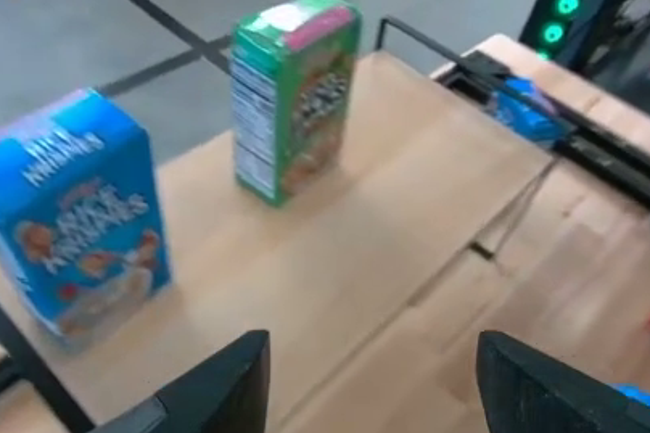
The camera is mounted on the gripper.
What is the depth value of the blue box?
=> Around 22.3 centimeters
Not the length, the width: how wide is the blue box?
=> Around 7.7 centimeters
